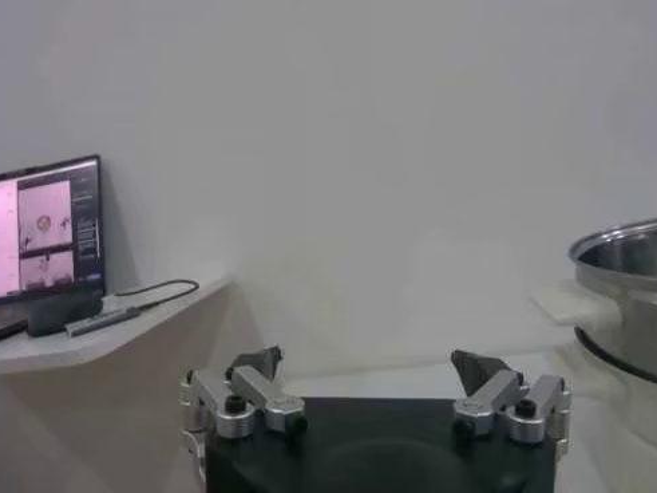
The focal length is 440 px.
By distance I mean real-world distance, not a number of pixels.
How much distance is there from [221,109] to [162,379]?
521mm

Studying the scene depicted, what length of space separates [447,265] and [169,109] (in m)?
0.564

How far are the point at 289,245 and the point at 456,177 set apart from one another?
304mm

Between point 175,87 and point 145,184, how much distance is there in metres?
0.183

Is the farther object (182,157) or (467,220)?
(182,157)

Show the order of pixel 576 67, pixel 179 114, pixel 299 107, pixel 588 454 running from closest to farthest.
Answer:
1. pixel 588 454
2. pixel 576 67
3. pixel 299 107
4. pixel 179 114

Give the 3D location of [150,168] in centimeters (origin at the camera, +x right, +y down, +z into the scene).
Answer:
(-32.6, -14.4, 82.5)

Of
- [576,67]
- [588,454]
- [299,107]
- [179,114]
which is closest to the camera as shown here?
[588,454]

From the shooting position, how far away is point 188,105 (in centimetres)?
79.7

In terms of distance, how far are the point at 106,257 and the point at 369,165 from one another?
50.5 centimetres

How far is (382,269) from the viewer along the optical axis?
0.739 meters

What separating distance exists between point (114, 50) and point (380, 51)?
49.3 centimetres

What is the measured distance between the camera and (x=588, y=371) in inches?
13.73

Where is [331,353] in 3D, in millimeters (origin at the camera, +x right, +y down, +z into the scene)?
(6, 187, 775)

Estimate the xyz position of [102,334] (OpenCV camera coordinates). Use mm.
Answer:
(-259, 101, 516)

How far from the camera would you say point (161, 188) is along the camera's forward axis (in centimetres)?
82.4

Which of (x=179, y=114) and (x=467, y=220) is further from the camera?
(x=179, y=114)

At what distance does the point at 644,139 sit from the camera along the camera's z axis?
62.3 cm

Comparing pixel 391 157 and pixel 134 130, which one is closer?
pixel 391 157

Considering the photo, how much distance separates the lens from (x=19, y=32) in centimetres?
86.8

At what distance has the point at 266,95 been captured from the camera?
0.760 metres

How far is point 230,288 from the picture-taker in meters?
0.808

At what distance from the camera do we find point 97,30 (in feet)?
2.716
